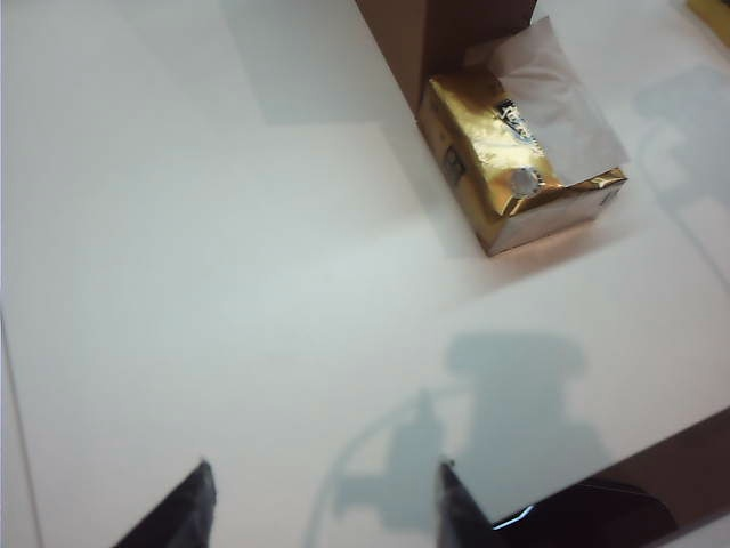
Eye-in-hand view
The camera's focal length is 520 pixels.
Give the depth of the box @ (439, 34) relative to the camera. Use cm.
Close to 37.0 cm.
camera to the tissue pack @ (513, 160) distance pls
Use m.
The depth is 0.364 m.
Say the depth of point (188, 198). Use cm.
Close to 41.8 cm.
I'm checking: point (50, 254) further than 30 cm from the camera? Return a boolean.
true
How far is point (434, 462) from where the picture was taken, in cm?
The camera is 34.4 cm from point (434, 462).
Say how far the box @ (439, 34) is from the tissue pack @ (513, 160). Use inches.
roughly 4.1 in
